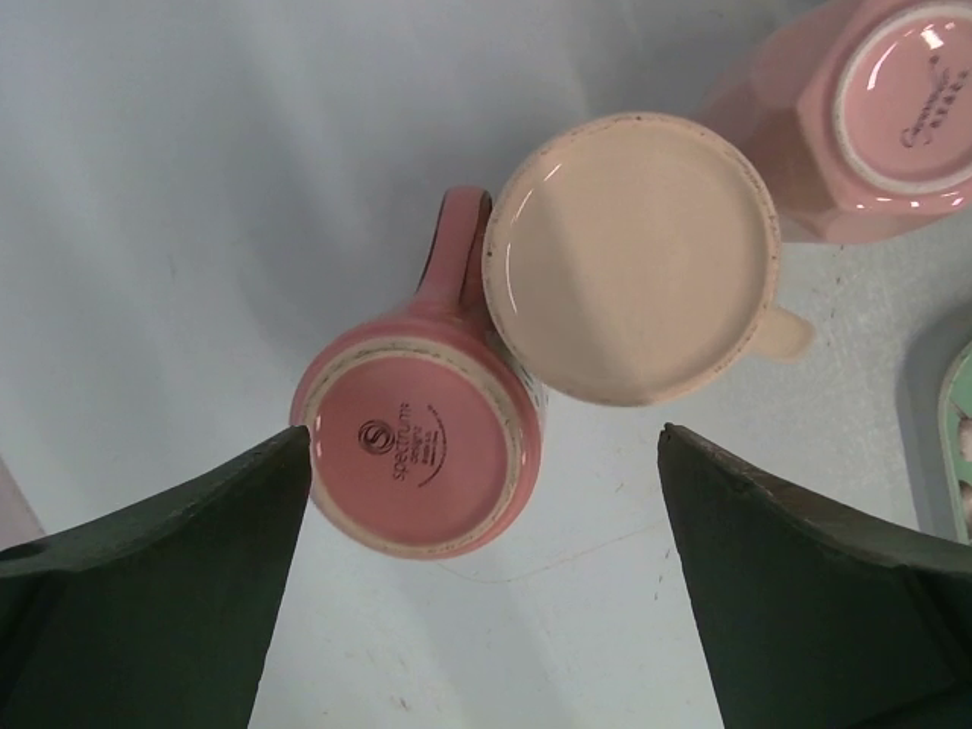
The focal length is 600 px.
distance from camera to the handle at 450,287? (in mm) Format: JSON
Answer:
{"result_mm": 204}
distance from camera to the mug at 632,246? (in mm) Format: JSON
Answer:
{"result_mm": 145}
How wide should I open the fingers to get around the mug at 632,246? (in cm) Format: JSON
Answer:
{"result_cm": 7.3}
